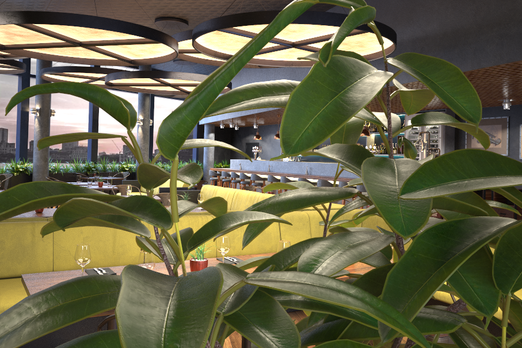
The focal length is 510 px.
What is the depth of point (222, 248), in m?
3.405
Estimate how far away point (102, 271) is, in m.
3.145
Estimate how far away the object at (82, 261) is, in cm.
299.2
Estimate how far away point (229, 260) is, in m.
3.607
